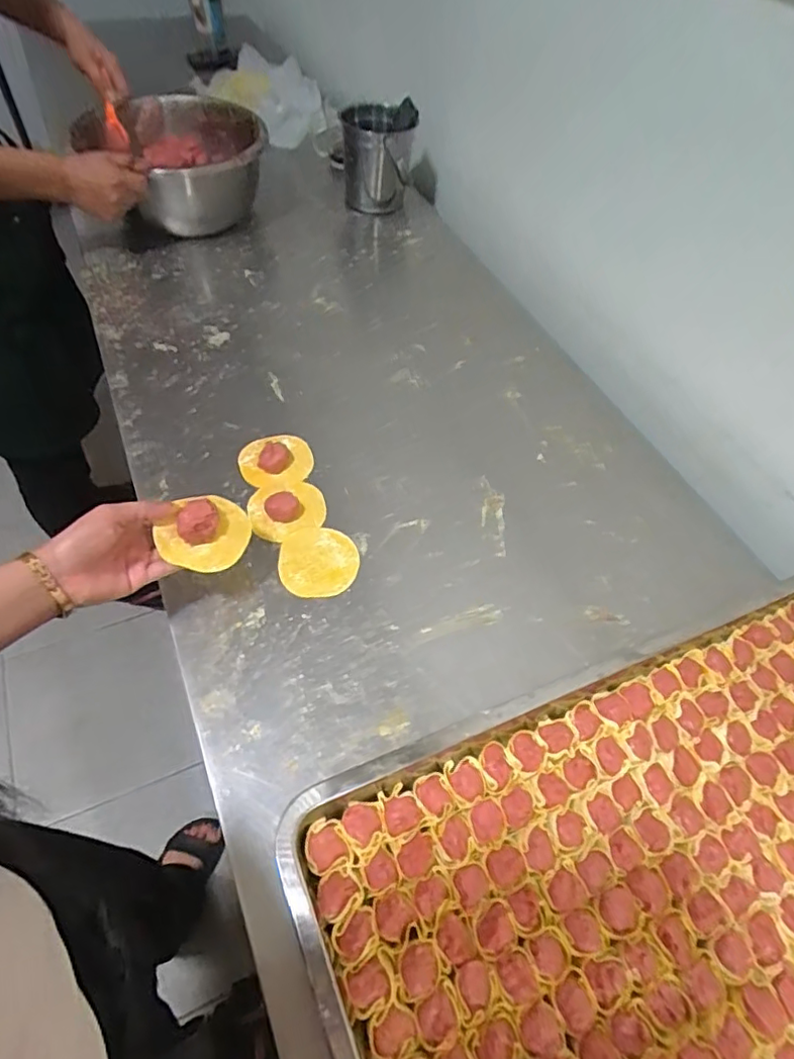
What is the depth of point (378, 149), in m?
0.90
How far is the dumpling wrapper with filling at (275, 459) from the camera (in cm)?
67.4
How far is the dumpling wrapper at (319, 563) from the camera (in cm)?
59.9
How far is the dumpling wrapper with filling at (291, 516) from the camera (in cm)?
62.3
